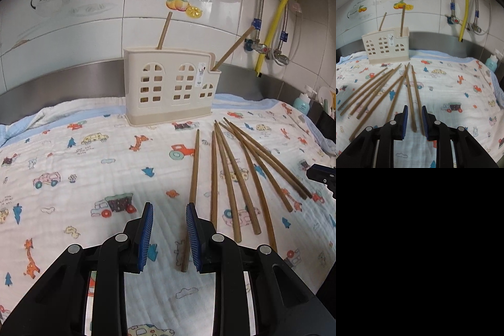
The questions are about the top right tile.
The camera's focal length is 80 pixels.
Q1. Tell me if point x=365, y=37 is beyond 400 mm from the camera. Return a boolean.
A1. False

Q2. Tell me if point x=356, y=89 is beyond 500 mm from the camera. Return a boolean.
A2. False

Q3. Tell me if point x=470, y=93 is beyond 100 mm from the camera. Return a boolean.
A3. True

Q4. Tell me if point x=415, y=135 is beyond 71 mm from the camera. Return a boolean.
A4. True

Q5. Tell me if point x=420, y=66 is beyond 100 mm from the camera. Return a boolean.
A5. True

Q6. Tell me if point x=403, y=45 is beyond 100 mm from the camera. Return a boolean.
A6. True

